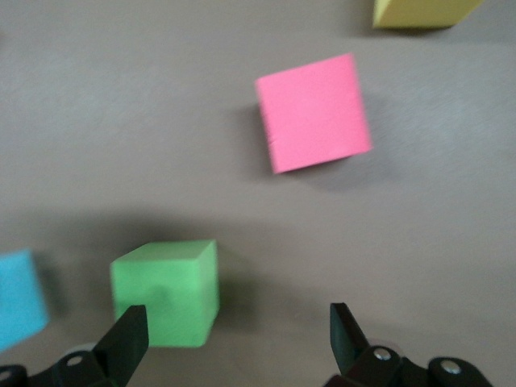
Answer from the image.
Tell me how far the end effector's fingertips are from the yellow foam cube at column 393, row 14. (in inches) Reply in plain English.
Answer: Around 8.5 in to the yellow foam cube.
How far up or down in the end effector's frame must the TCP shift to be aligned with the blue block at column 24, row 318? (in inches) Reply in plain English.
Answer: Move 2.2 in down.
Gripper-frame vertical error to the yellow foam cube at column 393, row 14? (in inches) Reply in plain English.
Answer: Shift 7.0 in up.
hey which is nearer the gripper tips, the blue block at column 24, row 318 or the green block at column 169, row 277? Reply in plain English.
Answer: the green block
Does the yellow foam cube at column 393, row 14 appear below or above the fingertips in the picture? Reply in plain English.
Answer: In the picture, the yellow foam cube at column 393, row 14 is above the fingertips.
